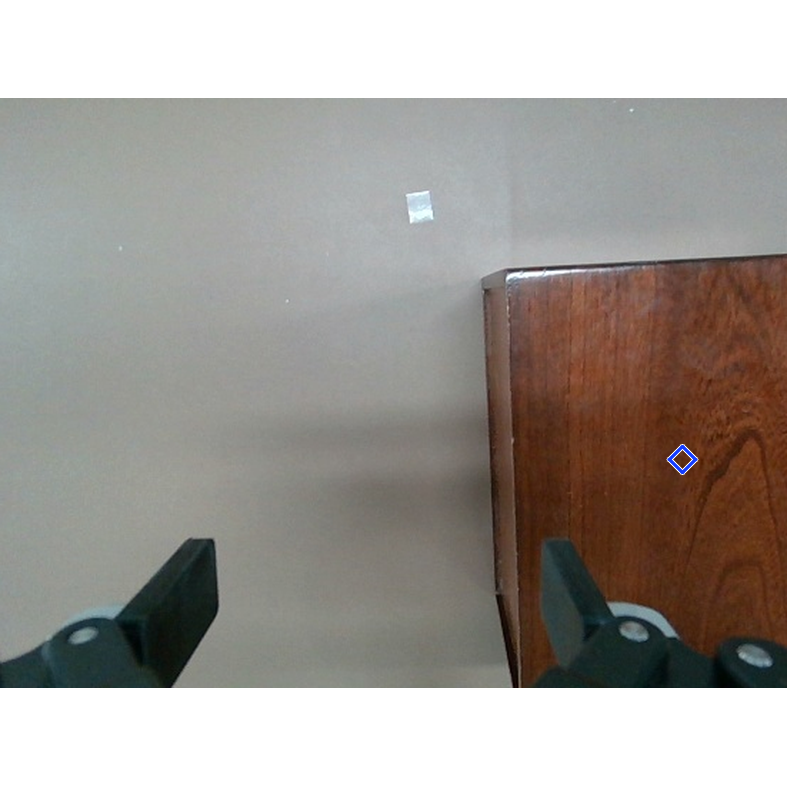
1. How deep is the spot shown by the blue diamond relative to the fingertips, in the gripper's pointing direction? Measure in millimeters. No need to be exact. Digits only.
197
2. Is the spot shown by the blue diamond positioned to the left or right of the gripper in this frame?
right
